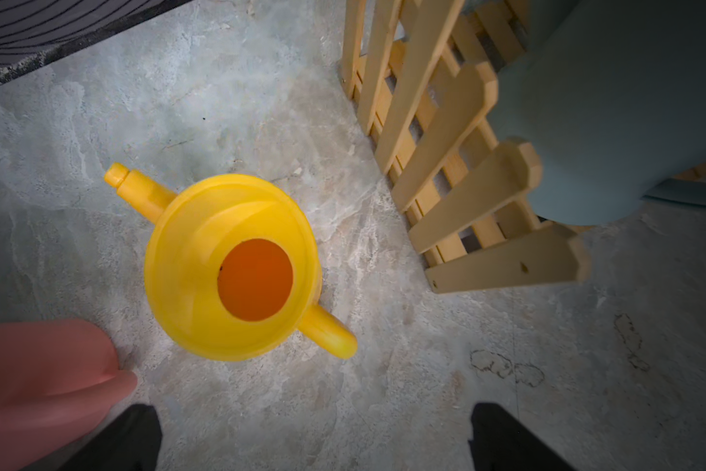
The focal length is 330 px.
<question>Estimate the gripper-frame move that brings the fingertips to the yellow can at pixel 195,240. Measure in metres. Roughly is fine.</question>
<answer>It needs 0.06 m to the left, 0.01 m up and 0.09 m forward.</answer>
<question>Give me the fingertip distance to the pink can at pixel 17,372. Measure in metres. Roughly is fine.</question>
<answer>I estimate 0.20 m.</answer>
